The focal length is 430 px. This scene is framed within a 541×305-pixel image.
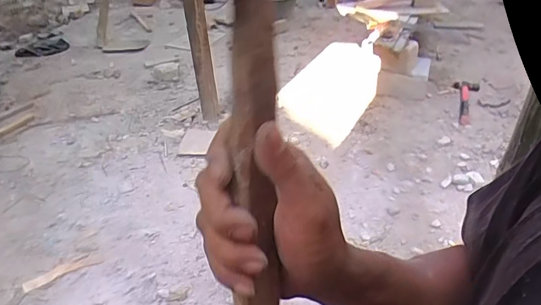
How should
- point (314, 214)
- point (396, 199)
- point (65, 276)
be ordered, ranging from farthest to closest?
point (396, 199) → point (65, 276) → point (314, 214)

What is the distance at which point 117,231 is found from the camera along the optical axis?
45.53 inches

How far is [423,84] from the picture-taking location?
5.341ft

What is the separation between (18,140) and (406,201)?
136.2cm

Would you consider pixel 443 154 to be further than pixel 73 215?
Yes

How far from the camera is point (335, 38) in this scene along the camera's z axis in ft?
7.348

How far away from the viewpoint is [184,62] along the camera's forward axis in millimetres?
2013

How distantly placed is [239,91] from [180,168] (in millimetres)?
1138

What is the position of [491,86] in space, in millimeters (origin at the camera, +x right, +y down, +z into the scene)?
(858, -257, 1682)

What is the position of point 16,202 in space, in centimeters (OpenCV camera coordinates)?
(-77.5, 15.2, 132.2)

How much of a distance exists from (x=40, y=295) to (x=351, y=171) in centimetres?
88.7

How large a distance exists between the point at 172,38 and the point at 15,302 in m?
1.716

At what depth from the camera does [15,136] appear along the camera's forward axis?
63.01 inches

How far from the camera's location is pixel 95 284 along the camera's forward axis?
1004 mm

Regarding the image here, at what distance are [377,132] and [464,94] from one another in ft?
1.418

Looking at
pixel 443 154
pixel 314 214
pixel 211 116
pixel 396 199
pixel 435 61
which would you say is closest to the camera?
pixel 314 214

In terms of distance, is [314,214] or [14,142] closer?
[314,214]

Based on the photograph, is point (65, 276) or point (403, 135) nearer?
point (65, 276)

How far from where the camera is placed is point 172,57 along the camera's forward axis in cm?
207.4

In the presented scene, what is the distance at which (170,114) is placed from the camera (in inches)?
64.06

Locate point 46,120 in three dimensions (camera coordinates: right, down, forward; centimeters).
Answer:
(-87.4, -12.3, 168.6)

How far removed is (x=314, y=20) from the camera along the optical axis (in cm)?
212.5

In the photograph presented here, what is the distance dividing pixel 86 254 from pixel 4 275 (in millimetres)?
187
